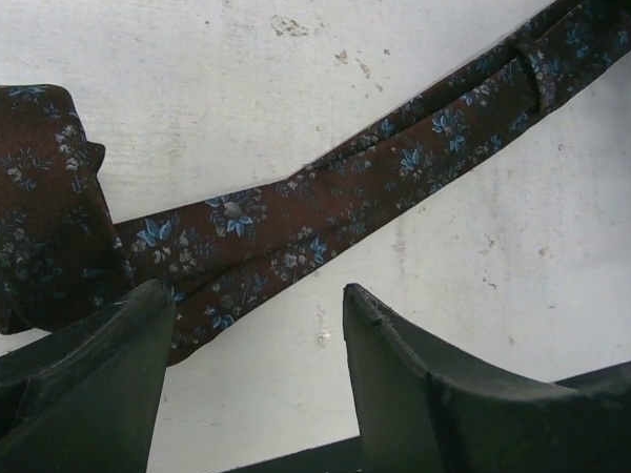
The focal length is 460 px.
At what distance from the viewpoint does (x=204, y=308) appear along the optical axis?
0.207m

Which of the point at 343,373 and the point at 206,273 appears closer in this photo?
the point at 206,273

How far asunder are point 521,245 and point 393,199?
0.127 meters

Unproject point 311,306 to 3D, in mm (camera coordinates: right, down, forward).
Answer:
(-3, 38, 246)

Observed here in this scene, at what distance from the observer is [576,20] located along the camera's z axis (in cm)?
35.4

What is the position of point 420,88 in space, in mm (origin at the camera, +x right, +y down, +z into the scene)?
(64, -91, 288)

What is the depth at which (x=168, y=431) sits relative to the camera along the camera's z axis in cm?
20.5

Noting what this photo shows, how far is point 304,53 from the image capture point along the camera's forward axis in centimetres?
24.4

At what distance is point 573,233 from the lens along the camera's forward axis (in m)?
0.370

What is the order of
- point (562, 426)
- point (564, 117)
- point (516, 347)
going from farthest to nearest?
point (564, 117)
point (516, 347)
point (562, 426)

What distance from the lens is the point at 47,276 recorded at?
0.126 m

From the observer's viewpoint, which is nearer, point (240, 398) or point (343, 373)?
point (240, 398)

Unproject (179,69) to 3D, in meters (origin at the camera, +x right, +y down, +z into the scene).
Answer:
(-0.064, -0.078, 0.208)

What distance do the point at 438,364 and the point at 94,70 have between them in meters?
0.184

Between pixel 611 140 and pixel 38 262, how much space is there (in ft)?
1.415

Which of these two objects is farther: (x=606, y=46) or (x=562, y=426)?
(x=606, y=46)

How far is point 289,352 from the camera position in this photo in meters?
0.239

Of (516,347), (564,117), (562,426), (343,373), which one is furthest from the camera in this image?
(564,117)

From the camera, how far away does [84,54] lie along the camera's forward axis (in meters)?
0.187

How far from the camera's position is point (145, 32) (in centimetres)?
20.0

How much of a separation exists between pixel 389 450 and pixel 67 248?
10.3cm

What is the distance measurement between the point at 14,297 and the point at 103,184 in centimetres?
8.0

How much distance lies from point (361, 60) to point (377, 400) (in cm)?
21.3
